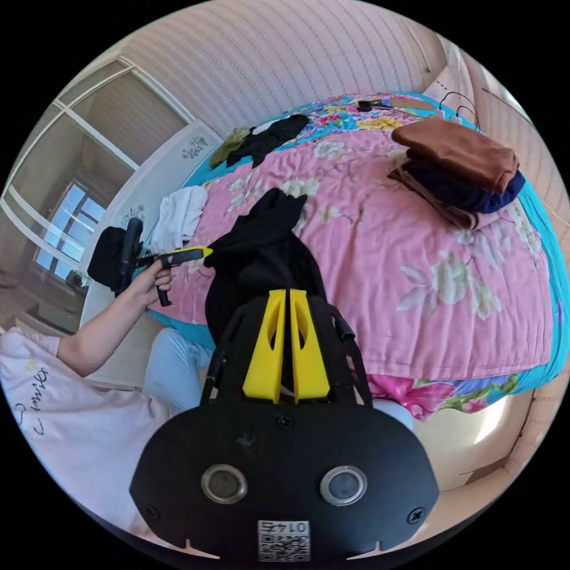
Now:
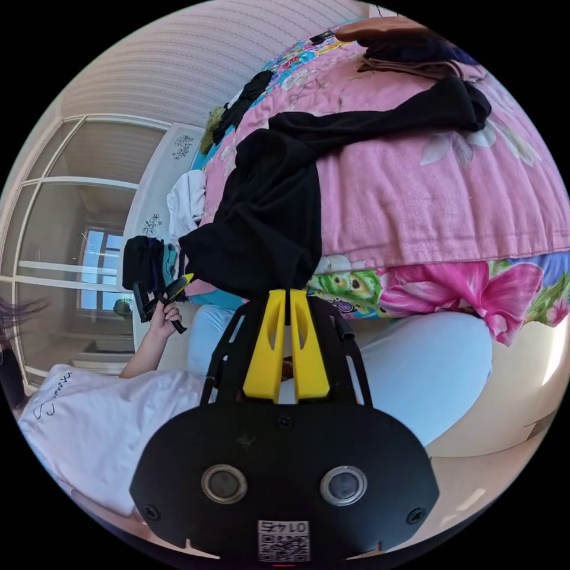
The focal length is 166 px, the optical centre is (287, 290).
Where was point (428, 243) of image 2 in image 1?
[378, 363]
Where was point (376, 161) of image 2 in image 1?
[367, 296]
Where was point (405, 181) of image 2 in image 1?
[380, 321]
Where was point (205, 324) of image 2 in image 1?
[169, 349]
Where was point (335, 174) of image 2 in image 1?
[333, 288]
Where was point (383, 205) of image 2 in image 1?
[359, 333]
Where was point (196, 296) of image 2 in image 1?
[160, 313]
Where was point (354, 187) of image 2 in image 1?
[344, 310]
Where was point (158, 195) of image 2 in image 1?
[152, 186]
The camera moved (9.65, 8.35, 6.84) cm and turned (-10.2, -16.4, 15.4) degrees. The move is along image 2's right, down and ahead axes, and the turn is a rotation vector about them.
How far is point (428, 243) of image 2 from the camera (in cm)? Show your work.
Same point in image 1: (378, 363)
Lens distortion: too large to triangulate
Estimated depth ~ 13.8 cm
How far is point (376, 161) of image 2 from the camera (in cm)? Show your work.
Same point in image 1: (367, 296)
Lens distortion: too large to triangulate
Estimated depth ~ 16.0 cm
